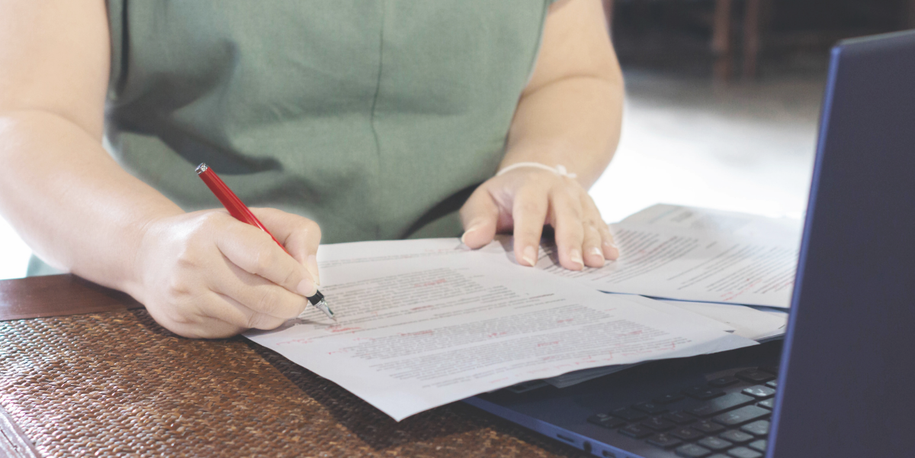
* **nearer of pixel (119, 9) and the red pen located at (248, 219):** red pen located at (248, 219)
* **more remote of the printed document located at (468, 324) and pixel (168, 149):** pixel (168, 149)
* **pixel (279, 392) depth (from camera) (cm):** 62.8
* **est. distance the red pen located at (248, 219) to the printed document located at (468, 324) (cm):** 15.3
